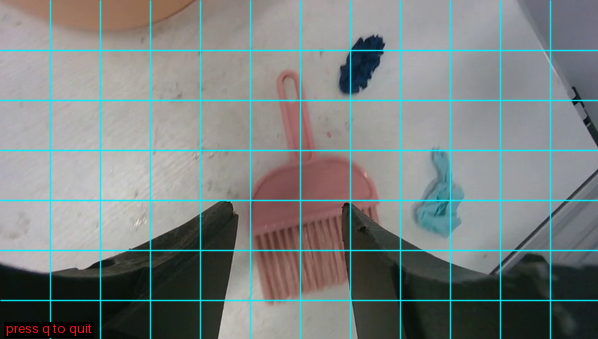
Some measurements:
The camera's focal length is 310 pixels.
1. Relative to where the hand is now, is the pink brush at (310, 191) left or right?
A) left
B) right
B)
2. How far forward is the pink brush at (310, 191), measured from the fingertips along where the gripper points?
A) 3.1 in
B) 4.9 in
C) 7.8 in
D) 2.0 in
A)
